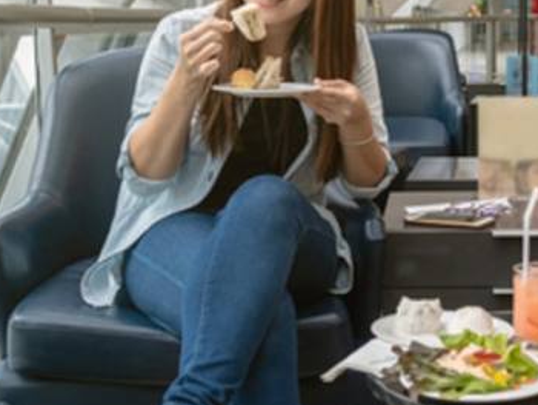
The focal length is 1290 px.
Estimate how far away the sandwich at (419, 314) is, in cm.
184.1
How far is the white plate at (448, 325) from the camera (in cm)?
182.2
